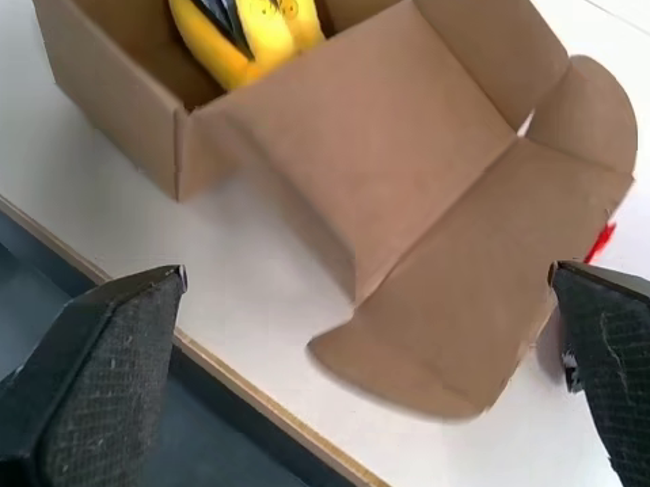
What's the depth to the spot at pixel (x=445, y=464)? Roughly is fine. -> 20 cm, roughly.
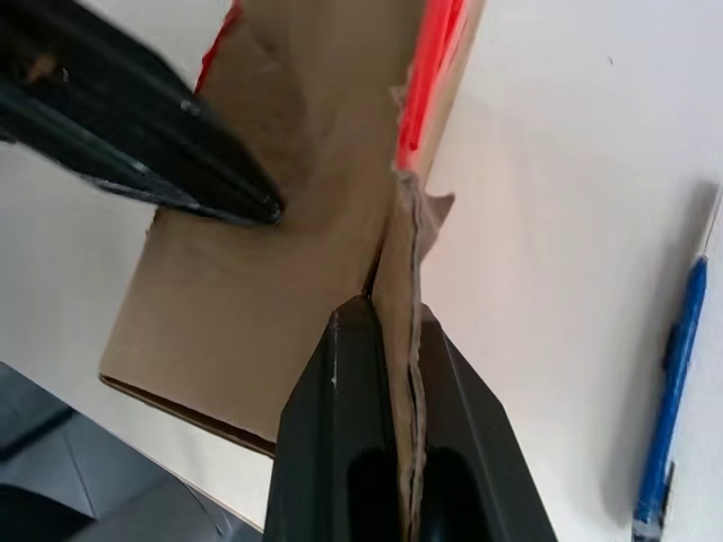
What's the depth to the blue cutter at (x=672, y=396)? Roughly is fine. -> 17 cm, roughly.
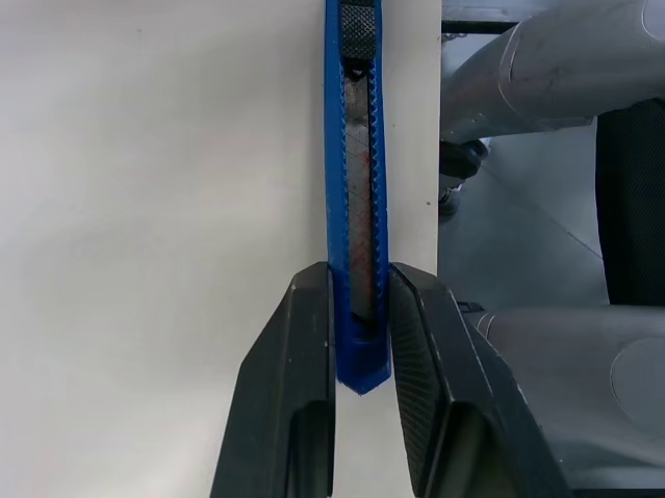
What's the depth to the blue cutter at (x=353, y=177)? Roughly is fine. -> 10 cm, roughly.
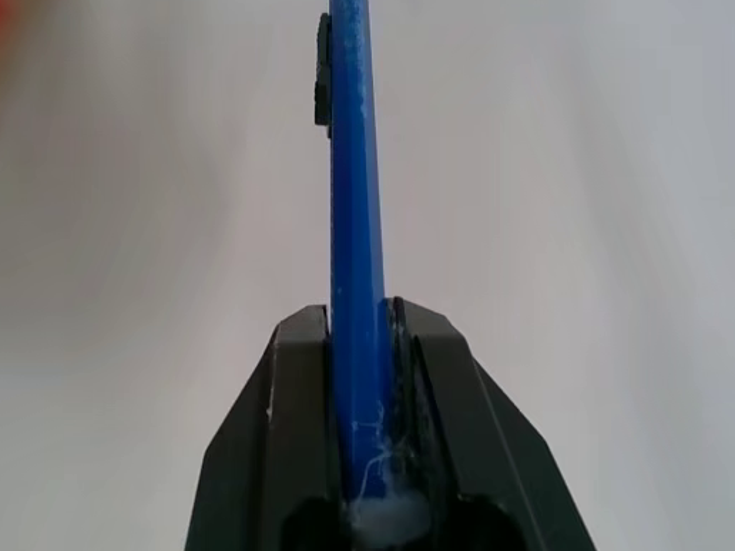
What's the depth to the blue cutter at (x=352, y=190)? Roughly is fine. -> 8 cm, roughly.
